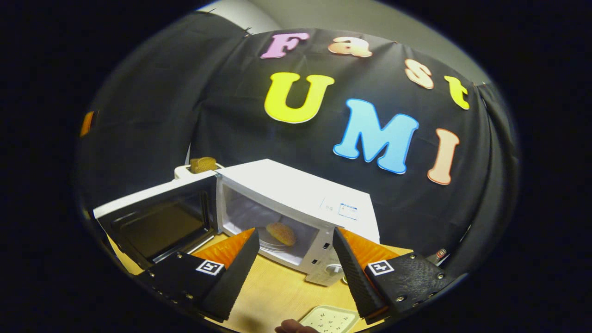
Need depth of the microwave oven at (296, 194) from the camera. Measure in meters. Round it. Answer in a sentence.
The camera depth at the microwave oven at (296, 194) is 0.32 metres.

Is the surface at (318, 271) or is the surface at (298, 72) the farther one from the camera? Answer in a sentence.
Comparing the surface at (298, 72) and the surface at (318, 271), the more distant object is the surface at (298, 72).

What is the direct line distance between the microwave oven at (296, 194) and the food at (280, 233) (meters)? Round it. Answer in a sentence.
The estimated distance from the food at (280, 233) to the microwave oven at (296, 194) is 0.16 metres.

